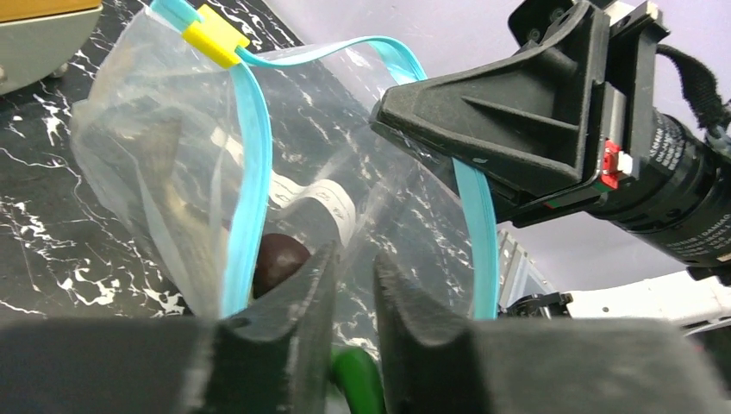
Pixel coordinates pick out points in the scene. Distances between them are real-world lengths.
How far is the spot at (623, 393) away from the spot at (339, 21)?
772 millimetres
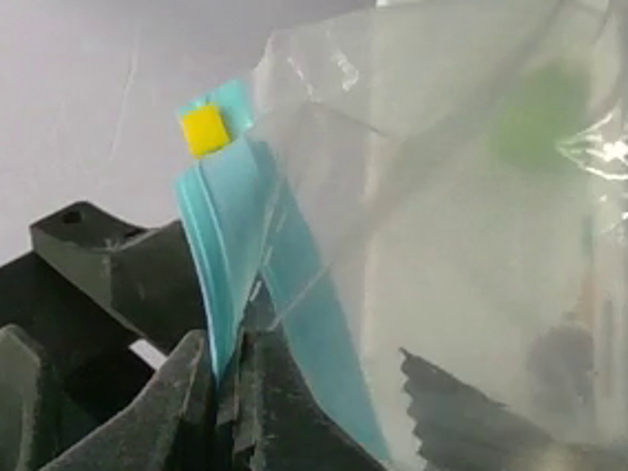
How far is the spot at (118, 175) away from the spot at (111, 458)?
652 millimetres
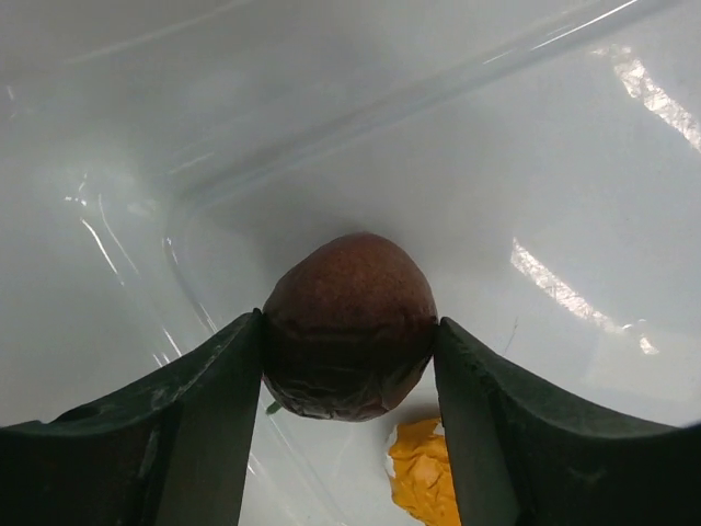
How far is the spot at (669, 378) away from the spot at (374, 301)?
119 millimetres
